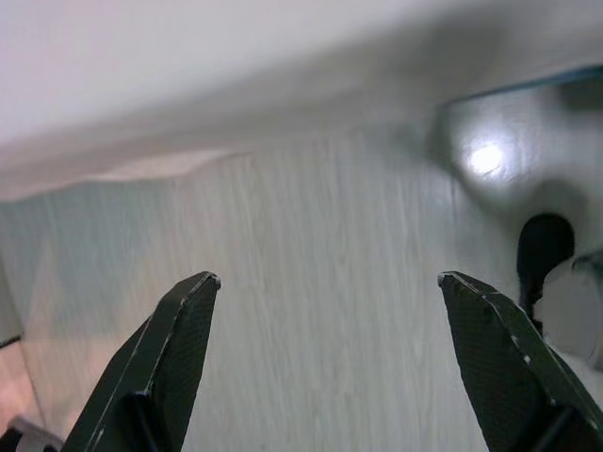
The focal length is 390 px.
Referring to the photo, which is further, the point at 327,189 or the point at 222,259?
the point at 222,259

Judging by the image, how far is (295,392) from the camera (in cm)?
85.8

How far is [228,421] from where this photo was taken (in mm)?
974

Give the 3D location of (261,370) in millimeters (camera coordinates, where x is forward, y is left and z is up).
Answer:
(882, 102, -330)

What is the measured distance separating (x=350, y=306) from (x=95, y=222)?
720 mm

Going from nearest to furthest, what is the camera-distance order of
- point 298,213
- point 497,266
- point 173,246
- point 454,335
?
point 454,335 → point 497,266 → point 298,213 → point 173,246

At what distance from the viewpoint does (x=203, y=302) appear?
98 millimetres

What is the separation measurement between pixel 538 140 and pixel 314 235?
0.397 metres

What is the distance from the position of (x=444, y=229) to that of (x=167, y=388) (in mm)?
624

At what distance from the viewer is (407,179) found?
25.48 inches

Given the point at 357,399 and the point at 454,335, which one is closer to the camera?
the point at 454,335

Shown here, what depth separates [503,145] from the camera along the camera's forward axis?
0.583m

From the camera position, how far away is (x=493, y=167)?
595 mm

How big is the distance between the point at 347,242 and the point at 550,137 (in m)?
0.358

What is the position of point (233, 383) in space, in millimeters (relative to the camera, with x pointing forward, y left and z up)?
(929, 175, -379)

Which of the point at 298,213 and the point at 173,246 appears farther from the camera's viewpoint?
the point at 173,246

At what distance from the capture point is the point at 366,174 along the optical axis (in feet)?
2.209

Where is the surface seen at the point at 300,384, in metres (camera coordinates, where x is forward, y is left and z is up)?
(0.847, 0.013, -0.348)

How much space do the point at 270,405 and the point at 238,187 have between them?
1.671 feet

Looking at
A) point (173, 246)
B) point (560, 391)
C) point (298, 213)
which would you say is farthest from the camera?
point (173, 246)

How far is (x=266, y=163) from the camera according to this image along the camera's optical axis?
750mm

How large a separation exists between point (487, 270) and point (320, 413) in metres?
0.478

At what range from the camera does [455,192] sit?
0.623 m
